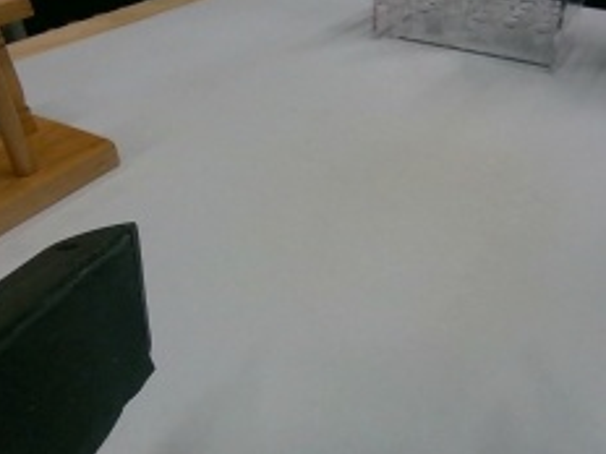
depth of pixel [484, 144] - 327 mm
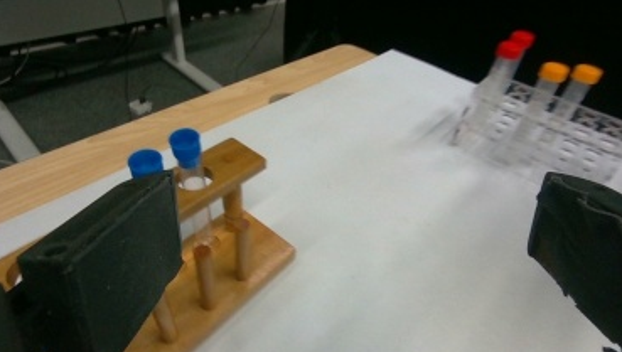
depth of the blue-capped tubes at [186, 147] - 196 mm
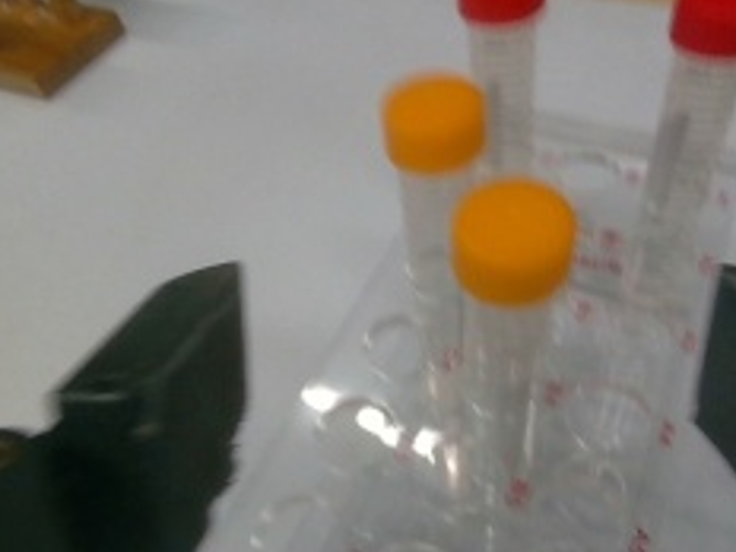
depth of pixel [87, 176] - 328 mm
